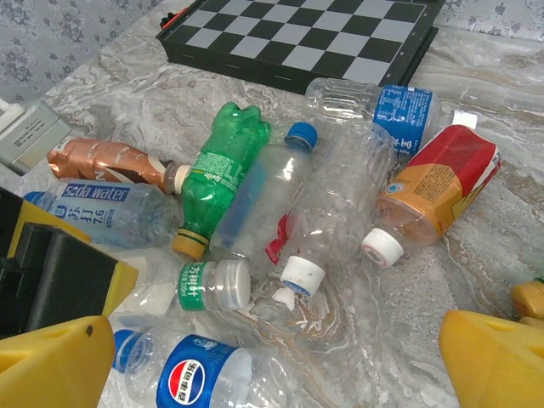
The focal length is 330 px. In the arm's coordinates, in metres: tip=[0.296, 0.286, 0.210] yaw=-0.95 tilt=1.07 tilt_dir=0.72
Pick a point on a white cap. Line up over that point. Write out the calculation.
White cap: at (383, 247)
Spot straight below the gripper: (323, 397)
Gap right in the picture ≈ 0.058 m
Gap up in the picture ≈ 0.095 m
Picture right, in the arm's axes = (cos(yaw), sin(yaw)) = (cos(-0.95), sin(-0.95)) = (0.582, -0.813)
Picture up, in the arm's axes = (-sin(yaw), cos(yaw)) = (0.813, 0.582)
Move = gap right * picture right + gap up * picture up = 0.058 * (0.582, -0.813) + 0.095 * (0.813, 0.582) = (0.111, 0.008) m
New position = tip + move = (0.296, 0.286) + (0.111, 0.008) = (0.407, 0.294) m
Length of the move = sqrt(0.111^2 + 0.008^2) = 0.111 m
Lined up before moving (within 0.02 m)? 0.111 >= 0.02, so no
